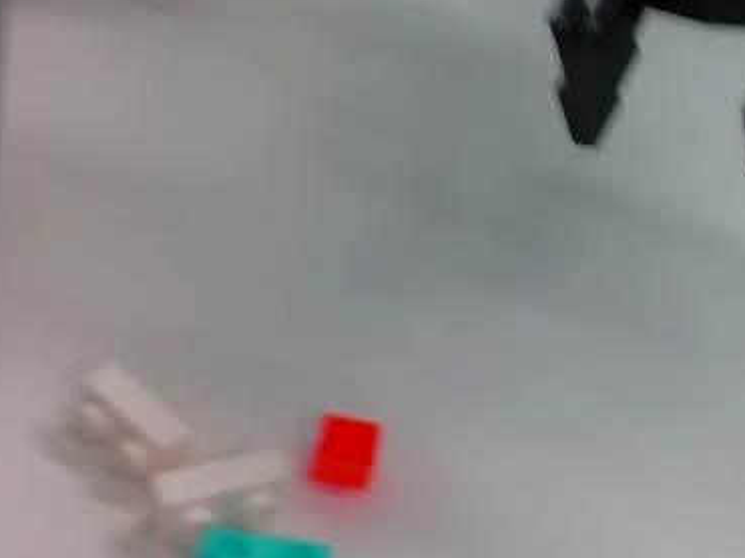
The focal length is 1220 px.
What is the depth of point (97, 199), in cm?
38.8
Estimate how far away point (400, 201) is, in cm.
42.7
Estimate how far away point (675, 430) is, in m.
0.373
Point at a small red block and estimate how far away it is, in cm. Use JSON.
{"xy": [342, 462], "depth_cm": 31.8}
